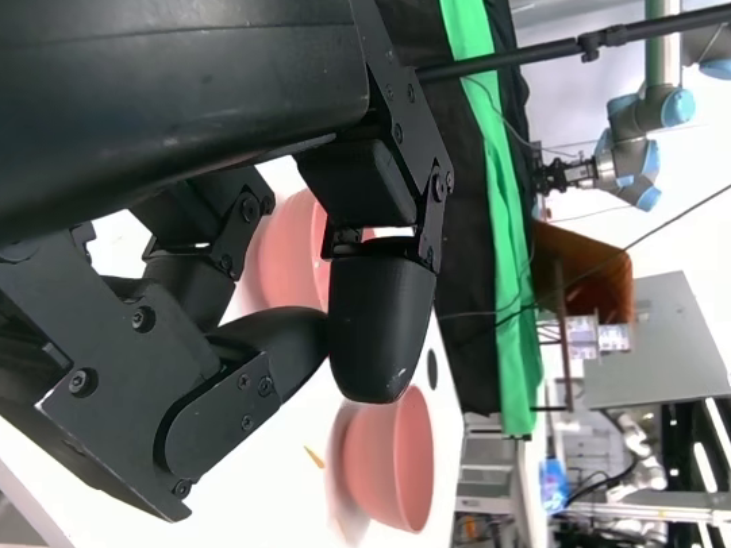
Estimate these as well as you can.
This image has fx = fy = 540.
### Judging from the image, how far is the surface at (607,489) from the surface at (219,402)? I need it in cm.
Best guess: 285.1 centimetres.

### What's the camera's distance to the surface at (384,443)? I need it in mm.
Its depth is about 415 millimetres.

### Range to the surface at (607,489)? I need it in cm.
Estimated at 250.3 centimetres.

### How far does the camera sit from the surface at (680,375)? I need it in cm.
137.2 centimetres from the camera.

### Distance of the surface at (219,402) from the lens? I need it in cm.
Roughly 9.4 centimetres.

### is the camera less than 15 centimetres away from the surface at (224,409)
Yes.

